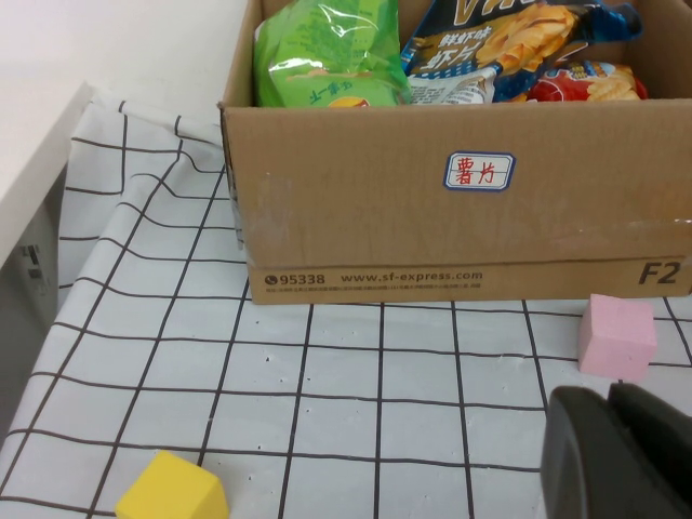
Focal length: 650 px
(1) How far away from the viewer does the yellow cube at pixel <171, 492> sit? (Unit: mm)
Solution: 307 mm.
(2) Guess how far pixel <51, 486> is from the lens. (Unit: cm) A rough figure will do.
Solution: 34 cm.
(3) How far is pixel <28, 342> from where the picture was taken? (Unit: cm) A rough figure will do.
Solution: 50 cm.
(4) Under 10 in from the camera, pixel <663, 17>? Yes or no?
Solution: No.
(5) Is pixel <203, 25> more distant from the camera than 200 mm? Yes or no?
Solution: Yes.
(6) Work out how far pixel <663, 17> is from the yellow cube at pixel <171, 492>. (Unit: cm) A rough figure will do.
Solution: 48 cm.
